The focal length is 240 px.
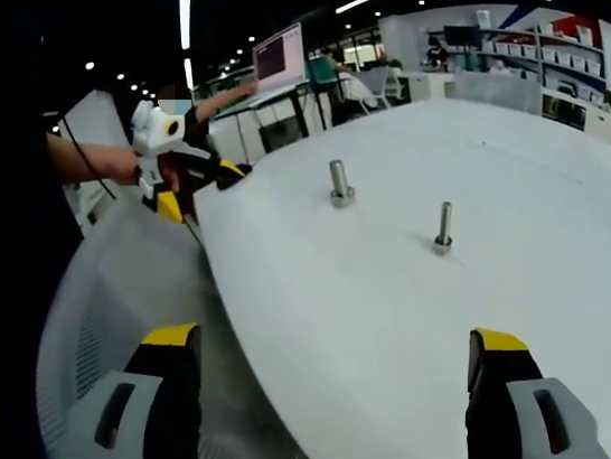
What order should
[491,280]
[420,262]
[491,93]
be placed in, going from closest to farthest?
1. [491,280]
2. [420,262]
3. [491,93]

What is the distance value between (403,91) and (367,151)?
10.340 feet

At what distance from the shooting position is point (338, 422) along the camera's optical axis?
0.124 m

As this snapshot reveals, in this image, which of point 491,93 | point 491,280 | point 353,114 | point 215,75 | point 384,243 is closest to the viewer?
point 491,280

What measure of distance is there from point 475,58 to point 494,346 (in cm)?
371.9

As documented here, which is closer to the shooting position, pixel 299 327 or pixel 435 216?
pixel 299 327

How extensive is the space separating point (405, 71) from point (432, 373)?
4.189 metres

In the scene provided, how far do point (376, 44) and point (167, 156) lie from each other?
4558 millimetres

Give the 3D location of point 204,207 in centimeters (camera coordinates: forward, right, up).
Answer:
(49.3, -22.5, 4.8)

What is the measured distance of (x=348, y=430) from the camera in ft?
0.384

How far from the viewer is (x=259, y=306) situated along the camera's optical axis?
0.765ft

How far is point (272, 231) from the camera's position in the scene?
338 mm

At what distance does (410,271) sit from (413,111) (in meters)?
0.775

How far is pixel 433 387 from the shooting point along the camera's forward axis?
0.121 m

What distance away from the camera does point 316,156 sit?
553 millimetres

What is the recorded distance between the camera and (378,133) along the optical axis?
1.927ft

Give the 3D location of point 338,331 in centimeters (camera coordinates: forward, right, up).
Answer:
(18.6, 2.7, -8.7)

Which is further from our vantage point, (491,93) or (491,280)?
(491,93)

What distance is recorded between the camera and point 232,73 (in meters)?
3.761

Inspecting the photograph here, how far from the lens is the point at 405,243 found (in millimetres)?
245

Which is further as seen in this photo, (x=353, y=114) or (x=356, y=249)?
(x=353, y=114)

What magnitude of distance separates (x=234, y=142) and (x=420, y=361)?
7.256 ft

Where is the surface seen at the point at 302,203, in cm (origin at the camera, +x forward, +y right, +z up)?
(37.9, -0.5, 4.2)
